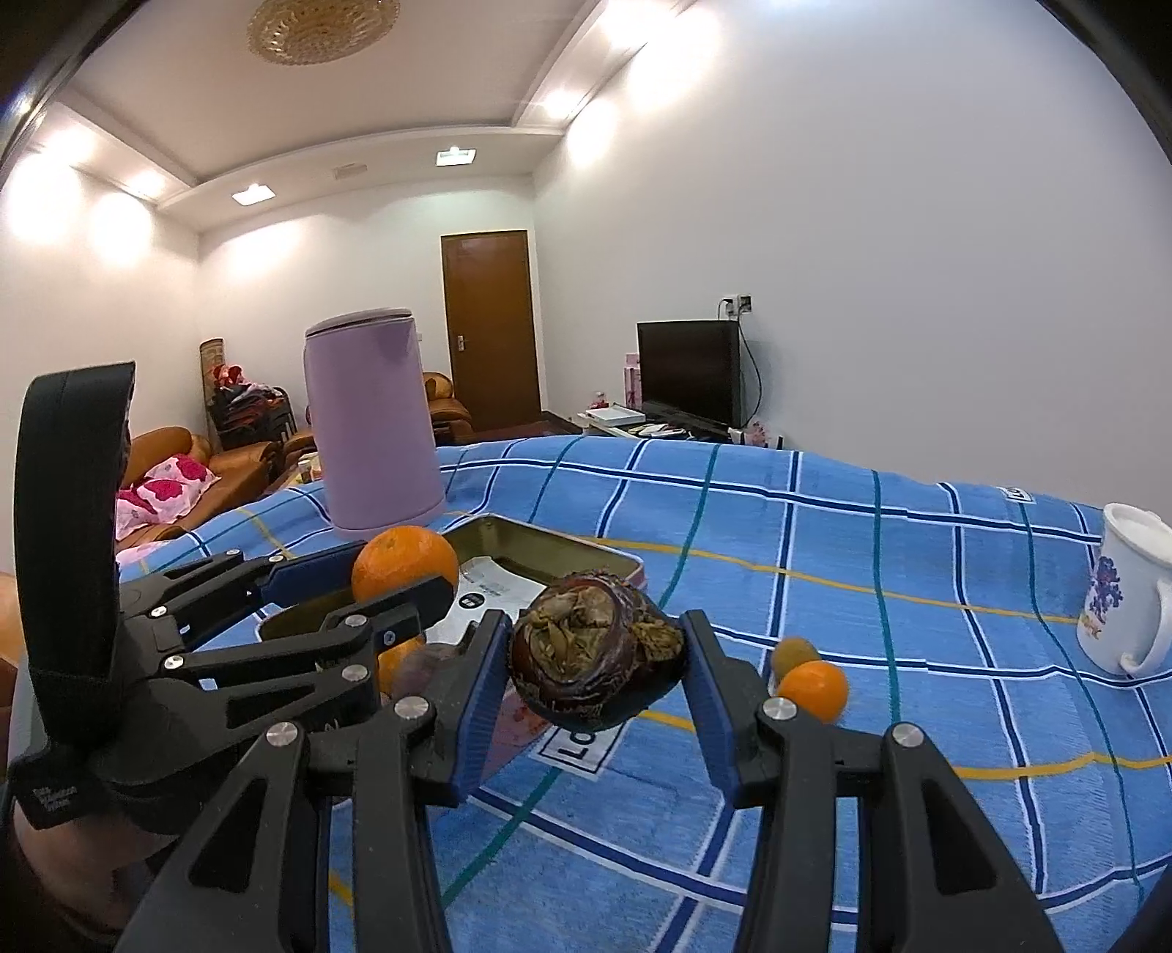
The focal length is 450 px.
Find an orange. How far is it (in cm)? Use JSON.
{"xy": [815, 686], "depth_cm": 17.7}
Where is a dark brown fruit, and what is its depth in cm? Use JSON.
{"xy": [595, 653], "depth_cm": 9.9}
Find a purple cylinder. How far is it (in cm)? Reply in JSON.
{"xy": [364, 372], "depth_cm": 37.5}
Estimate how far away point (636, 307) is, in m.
2.512
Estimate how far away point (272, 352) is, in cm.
332.4
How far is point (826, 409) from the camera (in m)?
1.427
